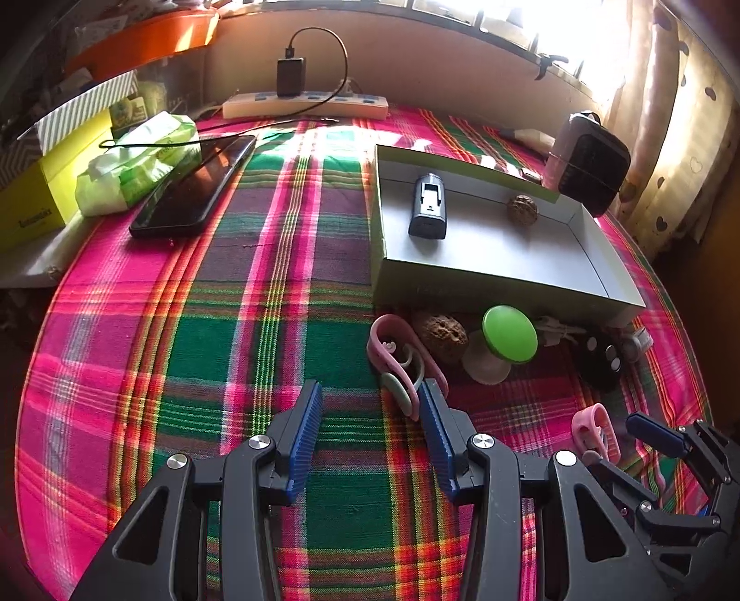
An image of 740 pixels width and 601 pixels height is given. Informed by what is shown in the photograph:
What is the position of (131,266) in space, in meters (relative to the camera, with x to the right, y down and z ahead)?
(-0.170, -0.034, 0.149)

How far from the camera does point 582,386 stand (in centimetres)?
14.9

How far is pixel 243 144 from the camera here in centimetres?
23.4

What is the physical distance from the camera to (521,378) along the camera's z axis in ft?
0.482

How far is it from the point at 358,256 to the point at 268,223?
0.071 meters

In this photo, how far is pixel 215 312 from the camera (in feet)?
0.465

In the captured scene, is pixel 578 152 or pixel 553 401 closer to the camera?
pixel 553 401

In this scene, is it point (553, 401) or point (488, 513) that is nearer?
point (488, 513)

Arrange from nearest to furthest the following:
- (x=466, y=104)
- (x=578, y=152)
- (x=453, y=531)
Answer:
(x=453, y=531), (x=578, y=152), (x=466, y=104)

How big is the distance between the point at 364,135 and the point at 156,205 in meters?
0.246

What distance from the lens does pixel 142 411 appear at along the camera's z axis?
0.340 ft

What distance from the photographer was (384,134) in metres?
0.307

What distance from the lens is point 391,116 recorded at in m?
0.378

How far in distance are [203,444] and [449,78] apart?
2.142 feet

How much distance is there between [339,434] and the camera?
0.389 ft

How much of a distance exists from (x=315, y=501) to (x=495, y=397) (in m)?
0.104

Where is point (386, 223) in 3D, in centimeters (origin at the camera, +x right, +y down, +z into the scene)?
(1.2, -6.6, 20.0)

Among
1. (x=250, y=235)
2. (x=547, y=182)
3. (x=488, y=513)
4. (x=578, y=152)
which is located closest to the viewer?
(x=488, y=513)

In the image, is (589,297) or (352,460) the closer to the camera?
(352,460)

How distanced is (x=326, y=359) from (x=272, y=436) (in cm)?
5.9

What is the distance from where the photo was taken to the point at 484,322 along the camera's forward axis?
12.8cm

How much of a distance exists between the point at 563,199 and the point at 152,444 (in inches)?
15.33

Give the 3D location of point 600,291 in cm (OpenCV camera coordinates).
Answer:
(22.3, -2.3, 20.9)
